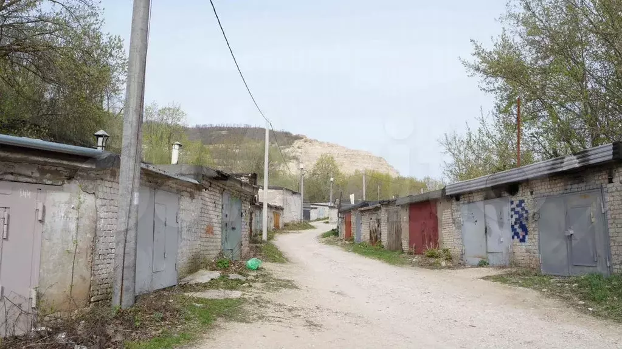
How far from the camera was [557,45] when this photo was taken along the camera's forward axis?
1337cm

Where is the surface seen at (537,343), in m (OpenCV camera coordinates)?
(3.13, 2.33, 5.89)

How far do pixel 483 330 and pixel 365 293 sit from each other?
3.57 meters

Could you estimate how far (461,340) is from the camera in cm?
606

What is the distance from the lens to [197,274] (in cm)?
1008

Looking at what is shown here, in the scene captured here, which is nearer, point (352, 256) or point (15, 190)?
point (15, 190)

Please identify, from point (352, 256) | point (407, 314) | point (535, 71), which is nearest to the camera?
point (407, 314)

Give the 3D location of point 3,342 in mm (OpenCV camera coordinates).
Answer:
(-3405, 1864, 4734)

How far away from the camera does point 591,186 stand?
32.0ft

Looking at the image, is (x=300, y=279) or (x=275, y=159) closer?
(x=300, y=279)

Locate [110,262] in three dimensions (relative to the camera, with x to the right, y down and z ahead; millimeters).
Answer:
(-3090, 1366, 6594)

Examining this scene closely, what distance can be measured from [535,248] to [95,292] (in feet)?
35.1

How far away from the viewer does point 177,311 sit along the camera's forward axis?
20.9ft

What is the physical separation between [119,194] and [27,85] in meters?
9.97

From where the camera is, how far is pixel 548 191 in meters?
11.2

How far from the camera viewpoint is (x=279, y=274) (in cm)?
1226

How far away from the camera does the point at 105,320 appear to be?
540cm

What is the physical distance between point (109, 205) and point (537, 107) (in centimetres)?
1432

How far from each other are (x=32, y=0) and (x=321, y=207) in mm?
52740

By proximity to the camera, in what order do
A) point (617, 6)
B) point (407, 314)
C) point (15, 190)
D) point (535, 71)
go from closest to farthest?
point (15, 190) < point (407, 314) < point (617, 6) < point (535, 71)

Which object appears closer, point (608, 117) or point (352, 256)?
point (608, 117)

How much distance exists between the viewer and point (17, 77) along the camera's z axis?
1299 cm

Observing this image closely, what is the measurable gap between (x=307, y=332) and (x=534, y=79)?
39.1 ft
